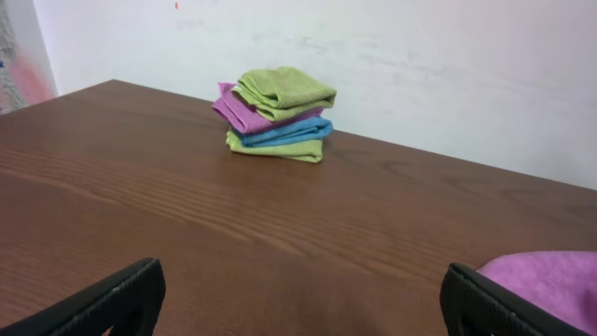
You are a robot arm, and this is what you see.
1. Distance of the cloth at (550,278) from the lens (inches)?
about 13.5 inches
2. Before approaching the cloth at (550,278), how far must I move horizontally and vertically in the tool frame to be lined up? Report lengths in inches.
11.2 inches right / 7.5 inches down
